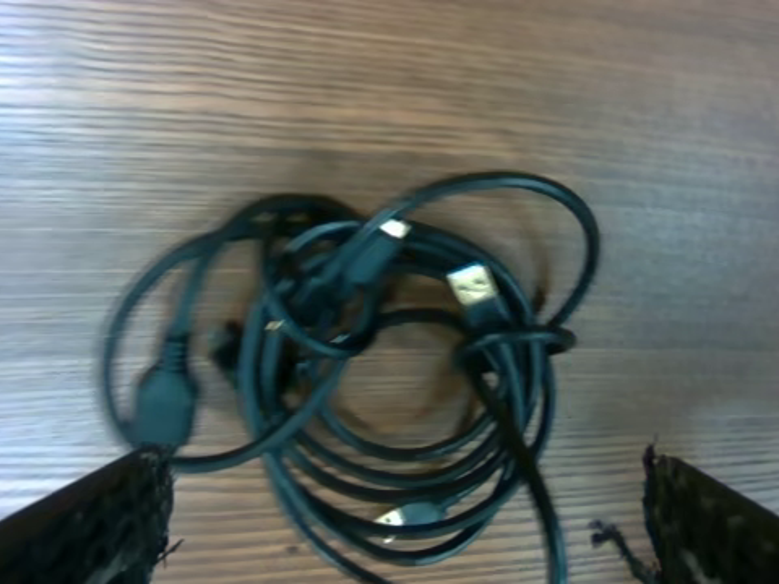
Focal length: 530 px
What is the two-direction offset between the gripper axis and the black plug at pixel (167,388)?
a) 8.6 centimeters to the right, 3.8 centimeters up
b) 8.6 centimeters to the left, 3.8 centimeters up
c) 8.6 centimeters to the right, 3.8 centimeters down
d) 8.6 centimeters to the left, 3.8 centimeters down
d
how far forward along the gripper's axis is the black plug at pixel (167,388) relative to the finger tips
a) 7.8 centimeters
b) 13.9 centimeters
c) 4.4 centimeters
a
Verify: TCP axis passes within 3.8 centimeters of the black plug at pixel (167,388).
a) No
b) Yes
a
